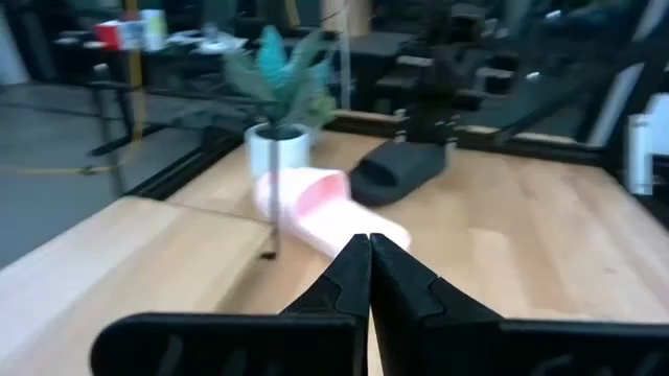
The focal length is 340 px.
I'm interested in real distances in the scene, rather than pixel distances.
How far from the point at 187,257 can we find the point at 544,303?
1.199ft

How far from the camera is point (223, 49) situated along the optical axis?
214.4 cm

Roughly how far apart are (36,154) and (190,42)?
62.21 inches

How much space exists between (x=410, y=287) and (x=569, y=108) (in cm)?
75.3

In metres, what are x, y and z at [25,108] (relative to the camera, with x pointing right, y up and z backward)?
(-3.402, 0.906, -3.659)

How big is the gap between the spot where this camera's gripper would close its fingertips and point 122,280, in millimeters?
279

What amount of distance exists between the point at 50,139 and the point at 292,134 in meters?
3.44

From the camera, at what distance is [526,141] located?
0.74m

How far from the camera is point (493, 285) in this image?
371 millimetres

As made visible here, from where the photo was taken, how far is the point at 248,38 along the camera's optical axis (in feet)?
7.70

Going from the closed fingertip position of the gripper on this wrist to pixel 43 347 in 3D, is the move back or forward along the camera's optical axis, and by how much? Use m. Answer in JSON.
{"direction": "forward", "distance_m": 0.129}

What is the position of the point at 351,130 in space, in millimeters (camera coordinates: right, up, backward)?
(33, 142, -787)

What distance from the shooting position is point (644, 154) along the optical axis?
612 millimetres

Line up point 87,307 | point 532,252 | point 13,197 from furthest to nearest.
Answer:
point 13,197 → point 532,252 → point 87,307

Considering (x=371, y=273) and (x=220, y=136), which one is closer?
(x=371, y=273)

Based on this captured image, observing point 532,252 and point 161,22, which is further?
point 161,22

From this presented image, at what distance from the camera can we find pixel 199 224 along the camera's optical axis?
37.4 centimetres

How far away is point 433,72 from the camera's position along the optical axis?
54.1cm

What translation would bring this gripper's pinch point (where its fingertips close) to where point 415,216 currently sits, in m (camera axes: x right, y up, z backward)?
(0.102, -0.018, -0.379)

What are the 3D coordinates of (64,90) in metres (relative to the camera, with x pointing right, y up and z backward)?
(-3.498, 1.292, -4.290)

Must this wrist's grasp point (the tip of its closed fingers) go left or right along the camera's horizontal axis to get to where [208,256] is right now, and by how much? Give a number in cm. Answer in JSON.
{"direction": "left", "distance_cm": 13.6}

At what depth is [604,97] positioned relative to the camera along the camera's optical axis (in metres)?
0.64

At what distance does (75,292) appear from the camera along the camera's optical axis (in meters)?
0.28

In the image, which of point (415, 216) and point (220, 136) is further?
point (220, 136)

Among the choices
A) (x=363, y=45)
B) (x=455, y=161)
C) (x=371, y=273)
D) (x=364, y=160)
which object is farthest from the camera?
(x=363, y=45)

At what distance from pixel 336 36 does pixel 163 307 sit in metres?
1.07

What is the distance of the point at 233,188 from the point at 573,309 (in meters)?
0.47
